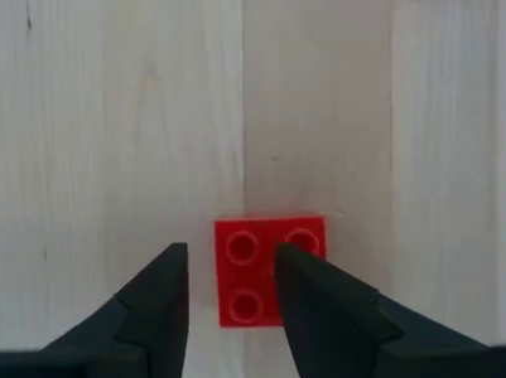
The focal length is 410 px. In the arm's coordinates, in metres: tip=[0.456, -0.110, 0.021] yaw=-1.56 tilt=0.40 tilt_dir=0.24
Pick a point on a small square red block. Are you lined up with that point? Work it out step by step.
Small square red block: at (270, 270)
Spot straight below the gripper: (234, 262)
Gap right in the picture ≈ 0.010 m
Gap up in the picture ≈ -0.002 m
Picture right, in the arm's axes = (cos(yaw), sin(yaw)) = (cos(-1.56), sin(-1.56)) = (0.011, -1.000)
Picture up, in the arm's axes = (-sin(yaw), cos(yaw)) = (1.000, 0.011)
Move = gap right × picture right + gap up × picture up = 0.010 × (0.011, -1.000) + (-0.002) × (1.000, 0.011) = (-0.002, -0.010) m
Target = tip + move = (0.456, -0.110) + (-0.002, -0.010) = (0.454, -0.120) m
Length of the move = √((-0.002)² + (-0.010)²) = 0.010 m
Lined up (within 0.02 m)? 0.010 < 0.02, so yes
